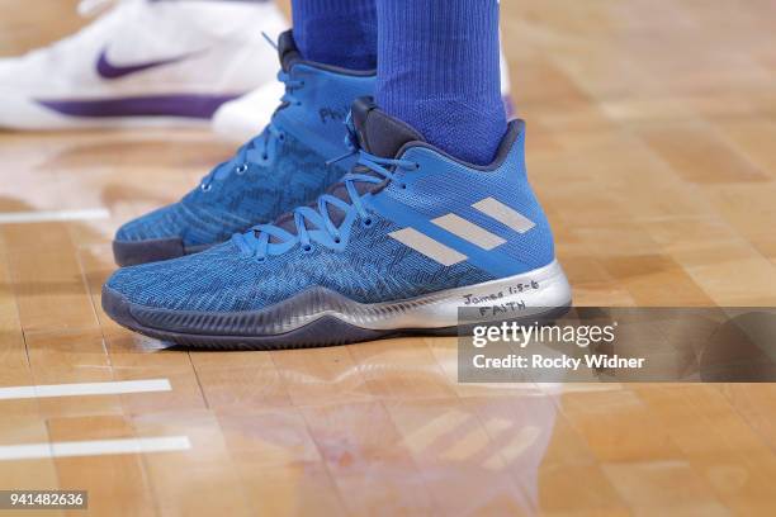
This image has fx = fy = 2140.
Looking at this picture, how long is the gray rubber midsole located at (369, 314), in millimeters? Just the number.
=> 301
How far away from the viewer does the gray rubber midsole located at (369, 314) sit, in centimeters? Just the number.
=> 148.0
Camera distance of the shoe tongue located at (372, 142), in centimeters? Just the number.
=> 147.0
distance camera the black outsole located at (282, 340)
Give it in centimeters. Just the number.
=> 147.0
